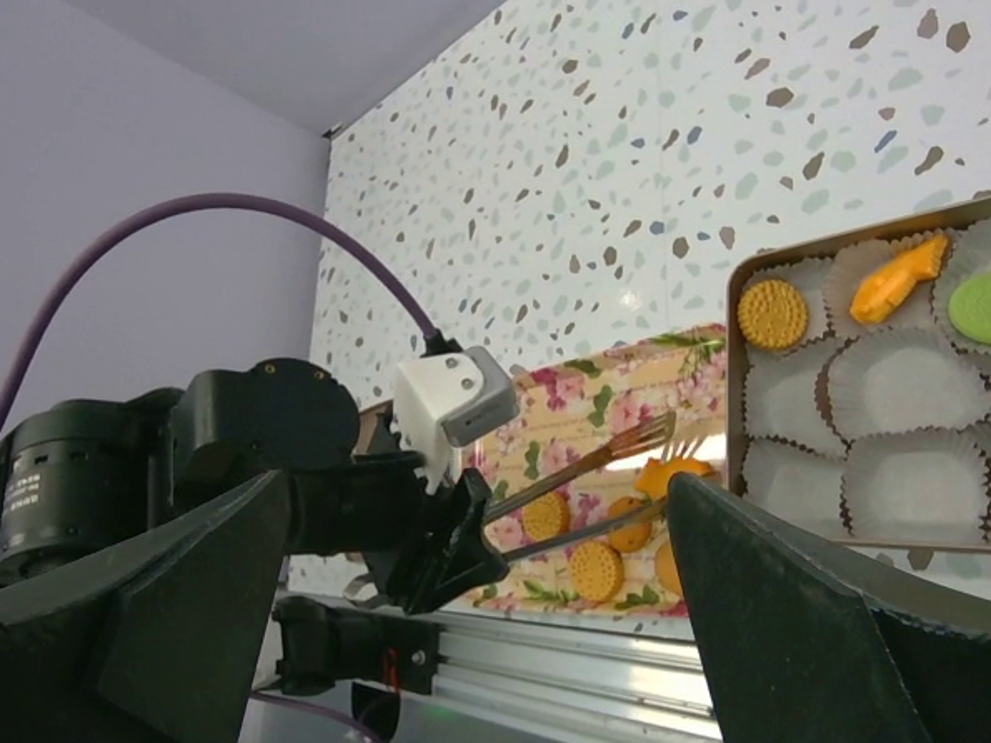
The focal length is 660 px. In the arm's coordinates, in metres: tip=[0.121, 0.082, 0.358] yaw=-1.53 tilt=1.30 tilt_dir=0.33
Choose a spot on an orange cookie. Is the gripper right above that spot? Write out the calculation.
Orange cookie: at (545, 517)
Going straight down, the gripper lands at: (920, 561)
Offset right in the picture ≈ -0.272 m
Offset up in the picture ≈ 0.052 m
Picture right, in the arm's axes = (cos(yaw), sin(yaw)) = (cos(-1.53), sin(-1.53)) = (0.041, -0.999)
Picture up, in the arm's axes = (-sin(yaw), cos(yaw)) = (0.999, 0.041)
Move = offset right × picture right + offset up × picture up = -0.272 × (0.041, -0.999) + 0.052 × (0.999, 0.041) = (0.041, 0.274) m
Target = tip + move = (0.121, 0.082) + (0.041, 0.274) = (0.162, 0.356) m
Length of the move = √(0.041² + 0.274²) = 0.277 m
Lined up (within 0.02 m)? 0.277 ≥ 0.02, so no
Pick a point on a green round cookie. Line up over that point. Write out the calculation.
Green round cookie: at (975, 309)
Going straight down, the gripper lands at: (920, 561)
Offset right in the picture ≈ 0.055 m
Offset up in the picture ≈ 0.133 m
Picture right, in the arm's axes = (cos(yaw), sin(yaw)) = (cos(-1.53), sin(-1.53)) = (0.041, -0.999)
Picture up, in the arm's axes = (-sin(yaw), cos(yaw)) = (0.999, 0.041)
Move = offset right × picture right + offset up × picture up = 0.055 × (0.041, -0.999) + 0.133 × (0.999, 0.041) = (0.135, -0.049) m
Target = tip + move = (0.121, 0.082) + (0.135, -0.049) = (0.256, 0.033) m
Length of the move = √(0.135² + (-0.049)²) = 0.144 m
Lined up before moving (within 0.02 m)? 0.144 ≥ 0.02, so no
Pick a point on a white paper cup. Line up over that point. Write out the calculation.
White paper cup: at (896, 382)
Going straight down, the gripper lands at: (920, 561)
Offset right in the picture ≈ 0.010 m (as if seen from straight overhead; perspective puts the point's pixel left of the landing spot)
Offset up in the picture ≈ 0.102 m
Picture right, in the arm's axes = (cos(yaw), sin(yaw)) = (cos(-1.53), sin(-1.53)) = (0.041, -0.999)
Picture up, in the arm's axes = (-sin(yaw), cos(yaw)) = (0.999, 0.041)
Move = offset right × picture right + offset up × picture up = 0.010 × (0.041, -0.999) + 0.102 × (0.999, 0.041) = (0.102, -0.006) m
Target = tip + move = (0.121, 0.082) + (0.102, -0.006) = (0.223, 0.076) m
Length of the move = √(0.102² + (-0.006)²) = 0.102 m
Lined up before moving (within 0.02 m)? 0.102 ≥ 0.02, so no
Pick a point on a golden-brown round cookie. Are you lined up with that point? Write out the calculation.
Golden-brown round cookie: at (771, 312)
Going straight down, the gripper lands at: (920, 561)
Offset right in the picture ≈ -0.049 m
Offset up in the picture ≈ 0.163 m
Picture right, in the arm's axes = (cos(yaw), sin(yaw)) = (cos(-1.53), sin(-1.53)) = (0.041, -0.999)
Picture up, in the arm's axes = (-sin(yaw), cos(yaw)) = (0.999, 0.041)
Move = offset right × picture right + offset up × picture up = -0.049 × (0.041, -0.999) + 0.163 × (0.999, 0.041) = (0.161, 0.056) m
Target = tip + move = (0.121, 0.082) + (0.161, 0.056) = (0.282, 0.138) m
Length of the move = √(0.161² + 0.056²) = 0.170 m
Lined up (within 0.02 m)? 0.170 ≥ 0.02, so no
